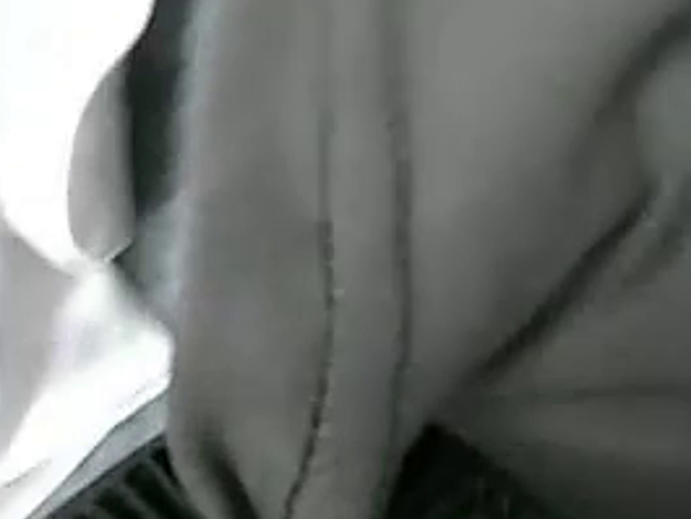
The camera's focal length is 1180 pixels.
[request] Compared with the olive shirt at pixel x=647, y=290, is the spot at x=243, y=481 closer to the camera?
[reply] yes
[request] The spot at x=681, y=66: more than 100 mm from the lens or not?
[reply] yes
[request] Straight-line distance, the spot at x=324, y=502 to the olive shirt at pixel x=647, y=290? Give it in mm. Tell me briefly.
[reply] Around 47 mm, point to point.
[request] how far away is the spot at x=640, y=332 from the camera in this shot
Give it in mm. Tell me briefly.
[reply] About 142 mm from the camera.
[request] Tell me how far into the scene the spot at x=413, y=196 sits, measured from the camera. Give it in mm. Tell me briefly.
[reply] Depth: 133 mm.
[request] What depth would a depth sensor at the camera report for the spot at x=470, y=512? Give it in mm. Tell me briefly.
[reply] That's 110 mm.
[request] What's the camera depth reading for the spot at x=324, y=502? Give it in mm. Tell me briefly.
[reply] Around 124 mm.
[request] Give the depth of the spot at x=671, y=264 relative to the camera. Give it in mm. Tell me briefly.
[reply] Looks like 140 mm.
